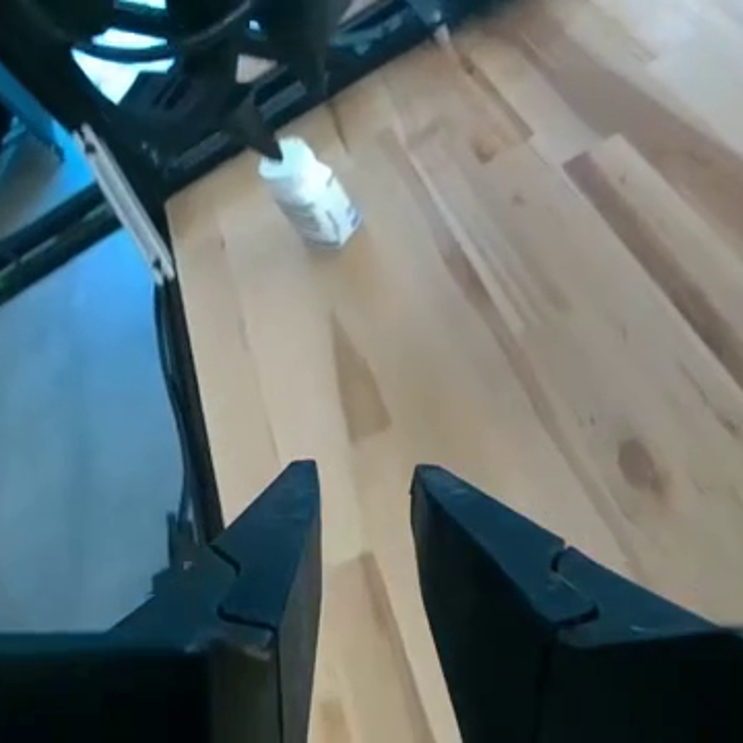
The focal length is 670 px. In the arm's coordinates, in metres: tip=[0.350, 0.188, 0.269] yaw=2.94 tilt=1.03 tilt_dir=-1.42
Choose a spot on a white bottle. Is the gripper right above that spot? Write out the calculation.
White bottle: at (310, 197)
Going straight down, the gripper lands at: (638, 695)
Error right in the picture ≈ -0.132 m
Error up in the picture ≈ 0.334 m
Picture right, in the arm's axes = (cos(yaw), sin(yaw)) = (cos(2.94), sin(2.94)) = (-0.980, 0.200)
Picture up, in the arm's axes = (-sin(yaw), cos(yaw)) = (-0.200, -0.980)
Move = error right × picture right + error up × picture up = -0.132 × (-0.980, 0.200) + 0.334 × (-0.200, -0.980) = (0.063, -0.354) m
Target = tip + move = (0.350, 0.188) + (0.063, -0.354) = (0.413, -0.166) m
Distance to move = √(0.063² + (-0.354)²) = 0.360 m
Lined up (within 0.02 m)? 0.360 ≥ 0.02, so no
